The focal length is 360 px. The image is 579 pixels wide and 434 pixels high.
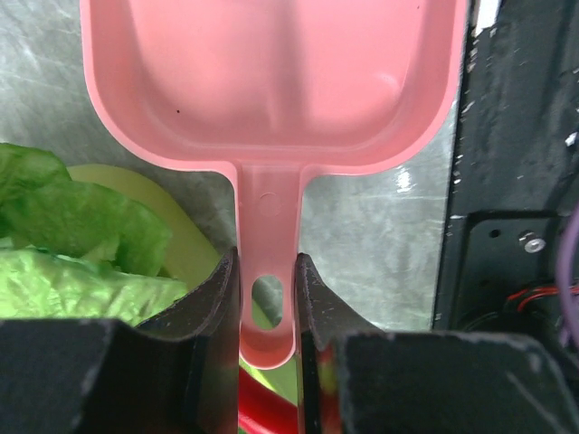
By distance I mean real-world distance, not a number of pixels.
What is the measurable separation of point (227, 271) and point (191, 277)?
0.073m

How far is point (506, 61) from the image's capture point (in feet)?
0.589

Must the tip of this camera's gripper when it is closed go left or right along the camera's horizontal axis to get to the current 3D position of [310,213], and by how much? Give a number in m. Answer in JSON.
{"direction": "right", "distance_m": 0.021}

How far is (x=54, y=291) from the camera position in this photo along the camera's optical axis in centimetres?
10.6

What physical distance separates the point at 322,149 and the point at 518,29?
0.382ft

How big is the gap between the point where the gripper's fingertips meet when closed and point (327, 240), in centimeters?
10.3

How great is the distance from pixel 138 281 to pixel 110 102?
0.067 metres

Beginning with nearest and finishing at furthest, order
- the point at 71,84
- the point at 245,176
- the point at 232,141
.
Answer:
the point at 245,176 → the point at 232,141 → the point at 71,84

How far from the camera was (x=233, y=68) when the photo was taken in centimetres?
15.4

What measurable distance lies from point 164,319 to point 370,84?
132 mm

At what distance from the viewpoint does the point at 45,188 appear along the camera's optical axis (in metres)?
0.142

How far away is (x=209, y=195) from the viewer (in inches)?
9.39

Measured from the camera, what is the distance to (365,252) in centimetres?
24.8

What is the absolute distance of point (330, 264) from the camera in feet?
0.843

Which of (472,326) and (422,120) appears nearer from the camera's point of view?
(422,120)

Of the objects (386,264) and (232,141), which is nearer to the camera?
(232,141)

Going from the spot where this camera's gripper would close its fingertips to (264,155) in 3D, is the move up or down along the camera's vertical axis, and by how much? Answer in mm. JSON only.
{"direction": "up", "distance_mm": 44}

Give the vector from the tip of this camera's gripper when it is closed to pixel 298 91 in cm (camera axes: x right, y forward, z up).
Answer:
(1.1, 1.1, 7.5)

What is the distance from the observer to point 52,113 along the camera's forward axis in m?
0.221

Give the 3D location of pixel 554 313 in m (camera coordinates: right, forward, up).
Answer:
(0.186, 0.245, -0.066)

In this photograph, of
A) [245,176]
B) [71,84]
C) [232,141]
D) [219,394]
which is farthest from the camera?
[71,84]

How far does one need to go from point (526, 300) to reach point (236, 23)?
0.827ft

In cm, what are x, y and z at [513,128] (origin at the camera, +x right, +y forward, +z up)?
(12.5, 19.5, 5.0)

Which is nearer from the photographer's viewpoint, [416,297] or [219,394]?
[219,394]

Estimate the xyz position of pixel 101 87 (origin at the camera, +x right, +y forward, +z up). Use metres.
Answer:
(-0.068, 0.127, 0.048)

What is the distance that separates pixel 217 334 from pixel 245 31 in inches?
5.04

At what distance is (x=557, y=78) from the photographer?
0.591 feet
